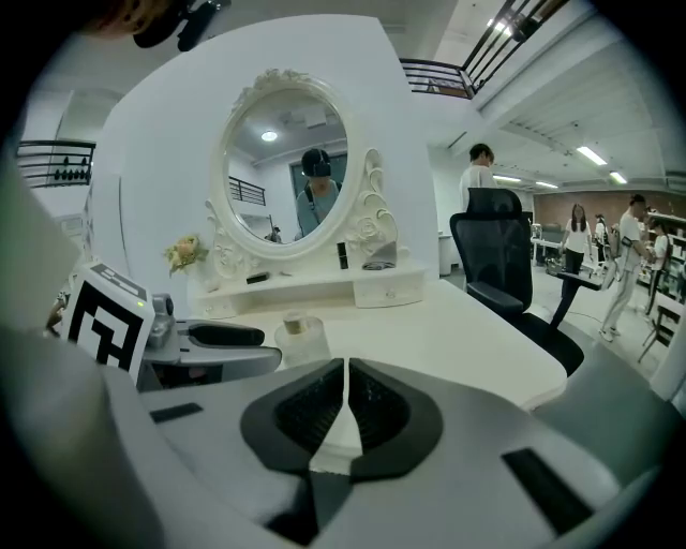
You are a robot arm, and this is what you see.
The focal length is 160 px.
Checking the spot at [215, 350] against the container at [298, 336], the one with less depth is the spot at [215, 350].
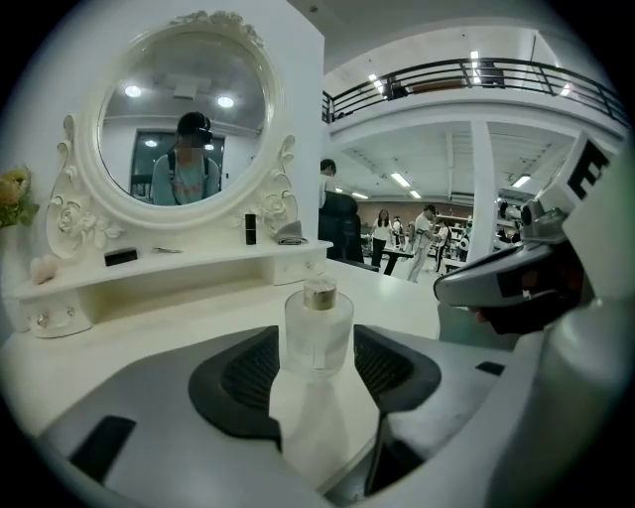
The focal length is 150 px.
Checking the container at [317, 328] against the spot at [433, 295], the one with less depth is the container at [317, 328].
